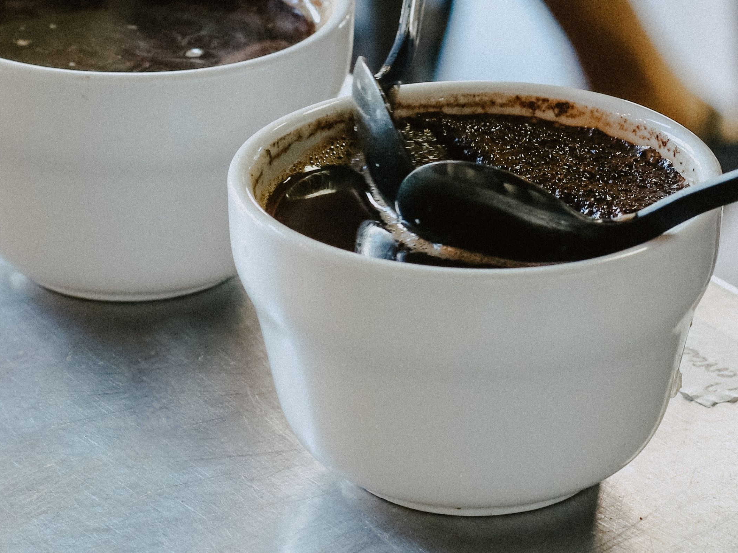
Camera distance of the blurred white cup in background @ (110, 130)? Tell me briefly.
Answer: Depth: 59.2 cm.
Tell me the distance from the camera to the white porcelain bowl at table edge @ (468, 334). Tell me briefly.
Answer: Close to 51.8 cm.
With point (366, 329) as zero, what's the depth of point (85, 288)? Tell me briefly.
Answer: Point (85, 288) is 10.1 cm farther back.
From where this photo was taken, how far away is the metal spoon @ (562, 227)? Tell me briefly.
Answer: About 53.0 cm.
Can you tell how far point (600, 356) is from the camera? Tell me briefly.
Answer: 52.7 cm, roughly.
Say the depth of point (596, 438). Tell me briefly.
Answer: I'd say 54.1 cm.
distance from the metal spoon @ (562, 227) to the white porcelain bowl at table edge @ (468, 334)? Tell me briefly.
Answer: Just about 3.0 cm.
